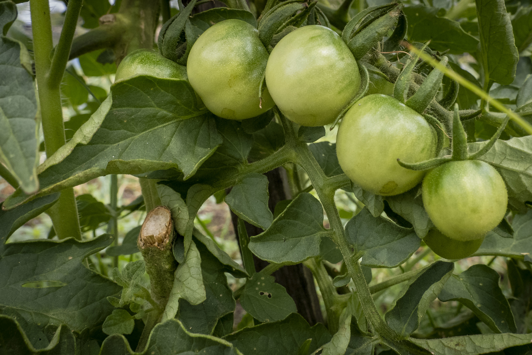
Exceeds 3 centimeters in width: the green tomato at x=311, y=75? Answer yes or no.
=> Yes.
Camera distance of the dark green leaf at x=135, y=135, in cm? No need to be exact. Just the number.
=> 35
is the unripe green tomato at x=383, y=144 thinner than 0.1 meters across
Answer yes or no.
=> Yes.
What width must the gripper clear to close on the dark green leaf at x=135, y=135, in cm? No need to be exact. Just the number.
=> 6
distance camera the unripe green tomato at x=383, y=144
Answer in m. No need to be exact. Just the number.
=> 0.30
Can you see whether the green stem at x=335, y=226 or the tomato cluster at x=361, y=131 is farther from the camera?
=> green stem
